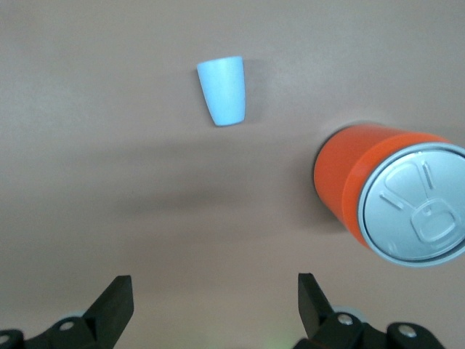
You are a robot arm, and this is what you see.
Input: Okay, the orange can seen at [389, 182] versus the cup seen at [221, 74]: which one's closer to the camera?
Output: The orange can
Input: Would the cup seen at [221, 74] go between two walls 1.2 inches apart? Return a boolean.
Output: False
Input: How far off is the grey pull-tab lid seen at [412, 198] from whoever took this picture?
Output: 34.7 centimeters
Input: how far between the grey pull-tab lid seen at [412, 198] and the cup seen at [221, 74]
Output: 32.4 centimeters
